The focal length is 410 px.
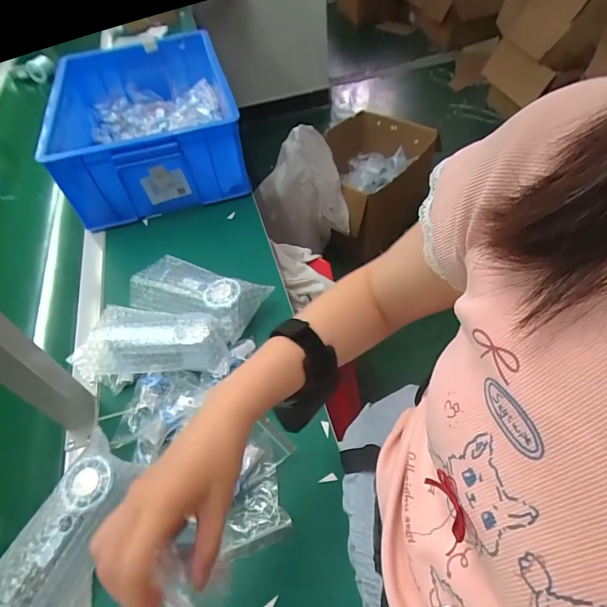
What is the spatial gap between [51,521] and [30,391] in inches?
5.55

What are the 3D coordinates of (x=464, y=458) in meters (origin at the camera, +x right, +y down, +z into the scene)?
(0.080, 0.077, 0.204)

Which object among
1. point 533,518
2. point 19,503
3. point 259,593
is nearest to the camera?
point 533,518

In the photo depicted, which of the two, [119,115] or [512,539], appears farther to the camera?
[119,115]

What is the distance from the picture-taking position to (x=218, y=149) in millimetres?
704

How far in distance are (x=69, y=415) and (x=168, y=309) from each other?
0.19 m

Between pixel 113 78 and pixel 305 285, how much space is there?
64.7 centimetres

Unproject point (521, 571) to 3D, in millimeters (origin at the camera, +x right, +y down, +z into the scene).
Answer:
(92, 113, 172)

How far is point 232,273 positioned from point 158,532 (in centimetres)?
70.2

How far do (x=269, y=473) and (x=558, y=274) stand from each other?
0.41 meters

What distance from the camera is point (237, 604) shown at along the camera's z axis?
0.42 meters

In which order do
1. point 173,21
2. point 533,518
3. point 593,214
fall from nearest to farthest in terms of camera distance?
1. point 593,214
2. point 533,518
3. point 173,21

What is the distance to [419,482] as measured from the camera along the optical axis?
0.920 ft

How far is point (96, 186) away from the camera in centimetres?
70.9

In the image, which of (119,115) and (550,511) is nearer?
(550,511)

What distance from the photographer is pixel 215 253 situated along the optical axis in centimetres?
86.6

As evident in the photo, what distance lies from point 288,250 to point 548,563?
816 mm

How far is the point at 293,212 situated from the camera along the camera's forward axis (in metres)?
1.38

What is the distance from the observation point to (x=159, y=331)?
550mm

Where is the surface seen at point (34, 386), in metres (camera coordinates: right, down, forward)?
(-0.302, 0.093, 0.457)

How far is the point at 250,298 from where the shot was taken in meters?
0.60

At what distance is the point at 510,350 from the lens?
0.605 feet

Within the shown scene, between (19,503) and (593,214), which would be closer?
(593,214)
